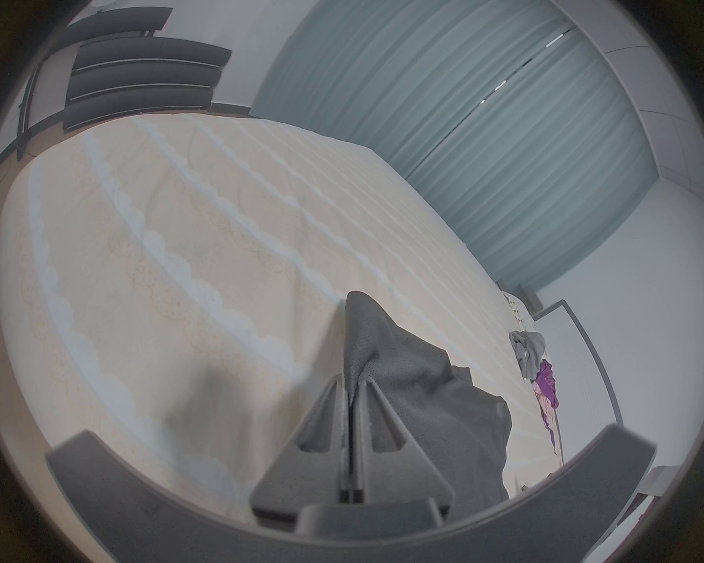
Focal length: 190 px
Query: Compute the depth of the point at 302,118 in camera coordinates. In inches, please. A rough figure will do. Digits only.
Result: 51
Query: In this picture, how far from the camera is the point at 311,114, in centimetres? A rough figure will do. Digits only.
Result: 126
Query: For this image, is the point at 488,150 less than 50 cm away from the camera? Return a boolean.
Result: False
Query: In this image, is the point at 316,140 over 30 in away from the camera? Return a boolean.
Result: False
